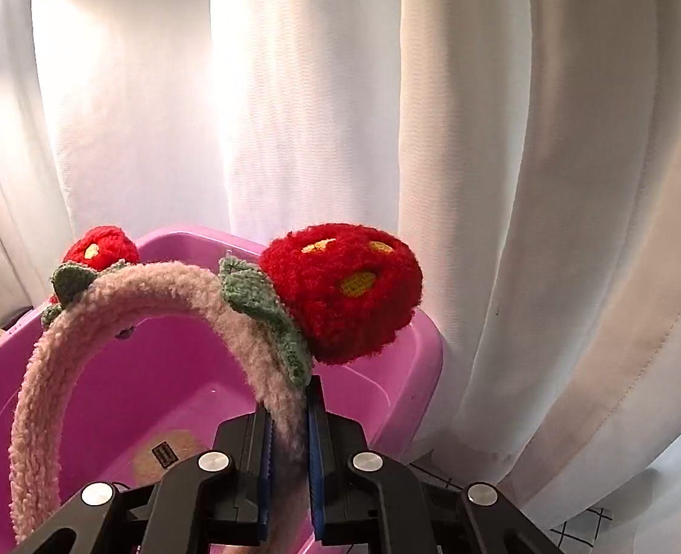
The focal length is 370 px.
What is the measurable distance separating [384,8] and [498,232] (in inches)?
5.20

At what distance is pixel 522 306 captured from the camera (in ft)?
0.662

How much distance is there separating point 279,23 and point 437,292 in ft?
0.585

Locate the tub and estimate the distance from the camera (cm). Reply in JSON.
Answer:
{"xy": [411, 358], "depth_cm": 19.1}

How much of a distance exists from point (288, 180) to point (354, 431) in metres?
0.193

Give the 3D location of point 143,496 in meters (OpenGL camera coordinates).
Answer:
(-0.041, -0.047, -0.061)

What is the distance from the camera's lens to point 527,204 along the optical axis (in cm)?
17.1

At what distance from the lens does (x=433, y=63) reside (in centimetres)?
14.2

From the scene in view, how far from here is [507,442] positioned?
25.6 cm

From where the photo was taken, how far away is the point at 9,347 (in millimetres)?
185

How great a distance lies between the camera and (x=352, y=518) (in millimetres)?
61

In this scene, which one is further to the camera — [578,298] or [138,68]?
[138,68]

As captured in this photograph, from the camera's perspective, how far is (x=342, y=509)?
0.209ft

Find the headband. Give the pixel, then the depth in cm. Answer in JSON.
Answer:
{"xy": [45, 394], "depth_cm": 8.8}

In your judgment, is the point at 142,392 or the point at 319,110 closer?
the point at 319,110

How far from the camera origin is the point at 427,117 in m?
0.158

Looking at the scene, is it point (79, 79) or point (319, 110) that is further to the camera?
point (79, 79)

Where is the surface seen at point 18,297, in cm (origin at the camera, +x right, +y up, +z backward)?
(-49.7, -2.2, -41.6)

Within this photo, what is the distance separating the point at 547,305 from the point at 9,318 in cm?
69.6

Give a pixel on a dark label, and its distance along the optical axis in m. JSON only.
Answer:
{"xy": [166, 451], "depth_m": 0.270}
